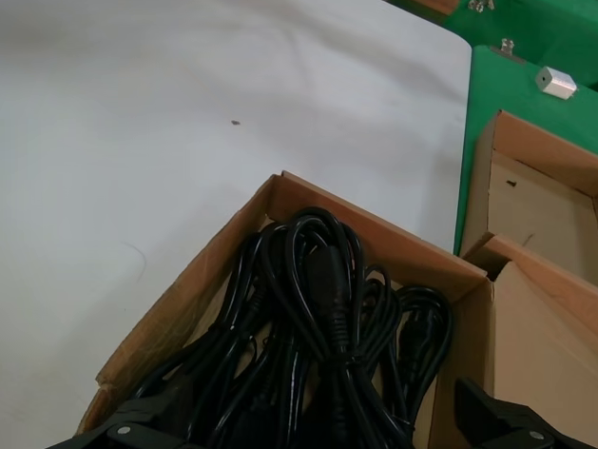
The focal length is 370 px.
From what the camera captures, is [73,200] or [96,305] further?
[73,200]

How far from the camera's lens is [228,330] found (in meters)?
0.227

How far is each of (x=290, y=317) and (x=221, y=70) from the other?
344 millimetres

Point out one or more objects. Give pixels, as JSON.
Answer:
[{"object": "cords", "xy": [318, 349]}]

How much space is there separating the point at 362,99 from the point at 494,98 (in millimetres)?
261

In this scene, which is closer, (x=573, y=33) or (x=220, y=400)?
(x=220, y=400)

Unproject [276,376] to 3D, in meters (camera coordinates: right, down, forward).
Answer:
(-0.014, 0.094, 0.230)

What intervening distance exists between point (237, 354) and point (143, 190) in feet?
0.553

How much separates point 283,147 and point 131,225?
0.575 ft

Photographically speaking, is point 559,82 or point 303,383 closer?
point 303,383

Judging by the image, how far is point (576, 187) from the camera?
0.491 m

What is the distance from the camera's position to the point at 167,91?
402 mm

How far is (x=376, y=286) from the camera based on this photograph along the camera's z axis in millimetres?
286

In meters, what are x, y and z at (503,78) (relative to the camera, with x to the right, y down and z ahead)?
(0.364, -0.260, 0.657)

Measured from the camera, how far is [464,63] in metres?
0.664

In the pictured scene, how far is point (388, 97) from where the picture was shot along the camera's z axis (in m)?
0.516

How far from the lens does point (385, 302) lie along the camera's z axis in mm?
281

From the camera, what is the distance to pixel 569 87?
652 mm
